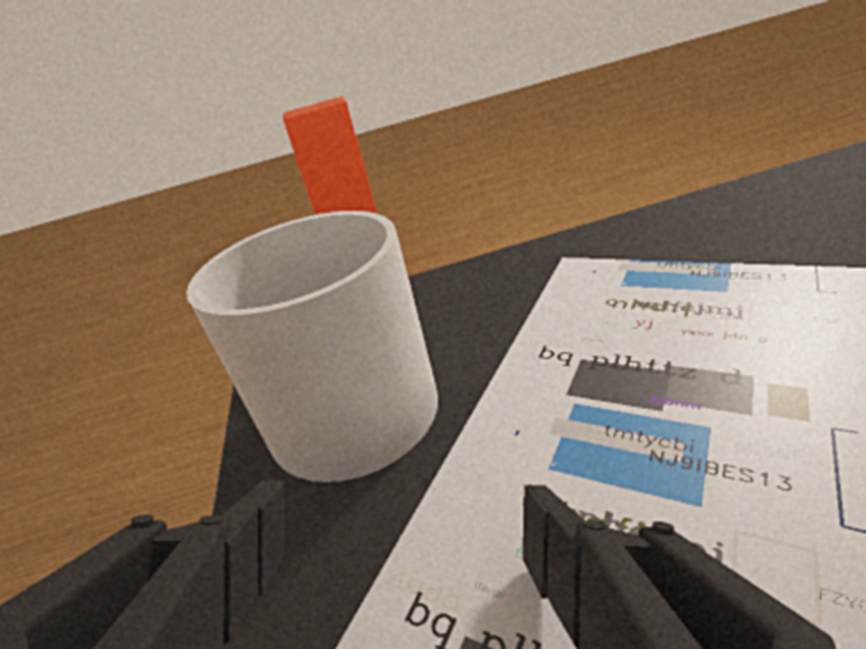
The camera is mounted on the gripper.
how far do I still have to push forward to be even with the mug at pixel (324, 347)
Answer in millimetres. 14 millimetres.
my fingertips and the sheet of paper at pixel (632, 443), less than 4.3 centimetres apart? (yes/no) No.
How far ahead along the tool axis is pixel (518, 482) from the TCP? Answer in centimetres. 2.6 centimetres.
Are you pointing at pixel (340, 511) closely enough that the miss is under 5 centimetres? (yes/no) Yes.
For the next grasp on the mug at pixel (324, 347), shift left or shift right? Left.
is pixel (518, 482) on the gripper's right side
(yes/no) Yes.
